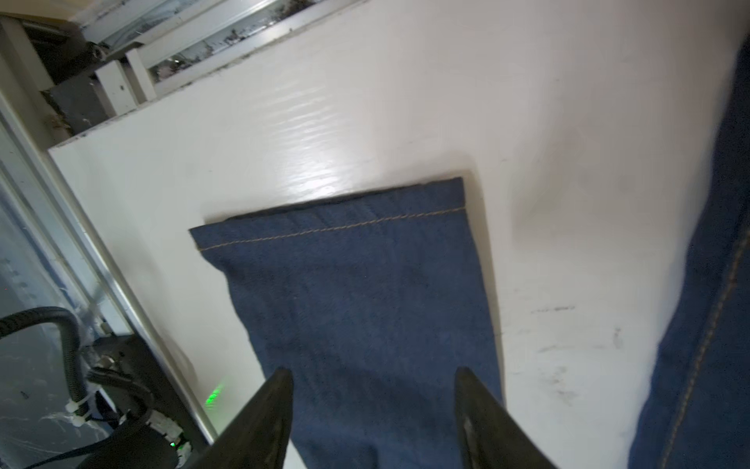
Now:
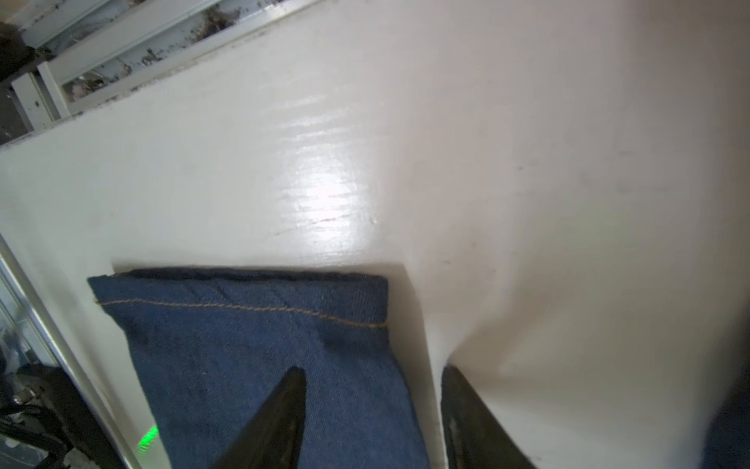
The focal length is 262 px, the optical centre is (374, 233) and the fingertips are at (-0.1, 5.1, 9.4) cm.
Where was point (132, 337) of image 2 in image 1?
[231, 275]
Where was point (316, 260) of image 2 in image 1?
[397, 178]
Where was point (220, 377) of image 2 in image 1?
[309, 299]
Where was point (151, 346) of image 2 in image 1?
[248, 281]
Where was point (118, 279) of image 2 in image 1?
[220, 224]
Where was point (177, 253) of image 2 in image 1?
[268, 197]
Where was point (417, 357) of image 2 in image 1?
[483, 240]
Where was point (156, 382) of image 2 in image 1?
[254, 310]
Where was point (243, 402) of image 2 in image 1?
[329, 318]
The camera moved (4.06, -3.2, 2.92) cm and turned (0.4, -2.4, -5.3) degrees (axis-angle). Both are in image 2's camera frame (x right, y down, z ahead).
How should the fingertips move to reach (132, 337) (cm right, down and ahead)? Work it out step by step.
Same point in image 1: (231, 275)
Lens distortion: small
Corrected for the turn = (231, 275) rotated by (-0.4, 2.4, 5.3) degrees = (242, 263)
Shift in x = 242 - 132 = 110 px
Pixels from centre = 242 - 374 = -132 px
Depth = (focal length * move right - pixels from centre * move ahead) / shift = (262 * 4.06 - (-132) * 2.92) / 110 = (1063.72 - (-385.44)) / 110 = 1449.16 / 110 = 13.2 cm
Right of the camera ~ -12.3 cm
Down from the camera ~ 4.9 cm
Offset = (right, down, depth) - fingertips = (-12.3, 4.9, 13.2) - (-0.1, 5.1, 9.4) = (-12.2, -0.2, 3.8) cm
Between the fingers? no
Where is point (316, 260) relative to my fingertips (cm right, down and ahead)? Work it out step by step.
Same point in image 1: (397, 178)
Lens distortion: small
Corrected for the turn = (397, 178) rotated by (-0.4, 2.4, 5.3) degrees = (413, 183)
Shift in x = 413 - 316 = 97 px
Pixels from centre = 413 - 374 = 39 px
Depth = (focal length * move right - pixels from centre * move ahead) / shift = (262 * 4.06 - 39 * 2.92) / 97 = (1063.72 - 113.88) / 97 = 949.84 / 97 = 9.8 cm
Right of the camera = (x - centre x) * depth / focal length = (316 - 374) * 9.8 / 262 = -2.2 cm
Down from the camera = (y - centre y) * depth / focal length = (260 - 233) * 9.8 / 262 = 1.0 cm
Offset = (right, down, depth) - fingertips = (-2.2, 1.0, 9.8) - (-0.1, 5.1, 9.4) = (-2.1, -4.1, 0.4) cm
Between the fingers? no
